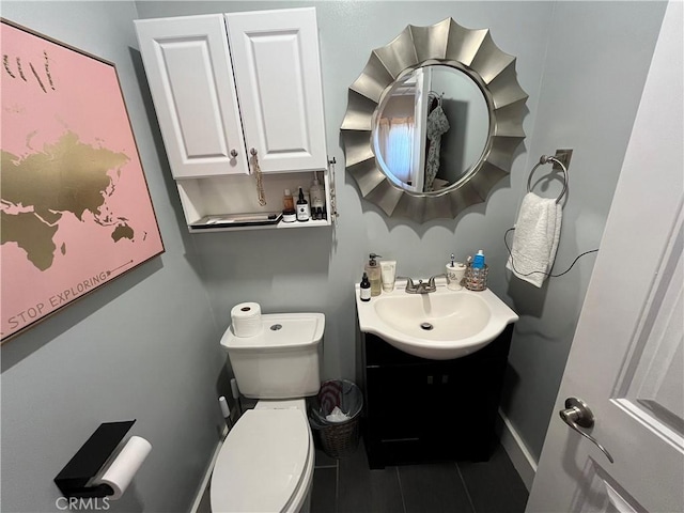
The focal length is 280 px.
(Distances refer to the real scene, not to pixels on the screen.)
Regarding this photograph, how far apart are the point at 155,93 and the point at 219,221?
506 millimetres

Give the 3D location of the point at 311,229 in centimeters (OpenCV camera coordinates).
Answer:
(-15, -13, 137)

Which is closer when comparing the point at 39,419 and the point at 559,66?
the point at 39,419

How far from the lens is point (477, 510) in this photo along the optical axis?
1.27 meters

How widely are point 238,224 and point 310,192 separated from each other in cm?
34

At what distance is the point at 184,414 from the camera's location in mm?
1231

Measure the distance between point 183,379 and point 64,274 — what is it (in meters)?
0.73

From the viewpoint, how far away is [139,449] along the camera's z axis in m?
0.78

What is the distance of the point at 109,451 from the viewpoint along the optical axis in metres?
0.75

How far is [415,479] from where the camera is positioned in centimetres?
140

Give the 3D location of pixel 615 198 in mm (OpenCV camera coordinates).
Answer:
(523, -112, 539)

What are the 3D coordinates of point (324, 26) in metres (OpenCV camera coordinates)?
(-0.07, -0.90, 1.11)

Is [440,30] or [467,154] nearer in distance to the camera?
[440,30]

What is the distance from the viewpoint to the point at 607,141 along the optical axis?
0.89m

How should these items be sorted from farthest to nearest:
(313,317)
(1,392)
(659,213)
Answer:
(313,317), (1,392), (659,213)

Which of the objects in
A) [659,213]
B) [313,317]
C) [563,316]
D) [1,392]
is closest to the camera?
[659,213]

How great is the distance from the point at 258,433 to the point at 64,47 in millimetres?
1418

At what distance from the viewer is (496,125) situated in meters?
1.23

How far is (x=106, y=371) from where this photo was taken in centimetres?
85

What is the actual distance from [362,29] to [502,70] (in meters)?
0.59

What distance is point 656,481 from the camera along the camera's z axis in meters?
0.51

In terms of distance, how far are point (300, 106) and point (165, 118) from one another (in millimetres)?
505

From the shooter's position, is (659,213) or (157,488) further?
(157,488)
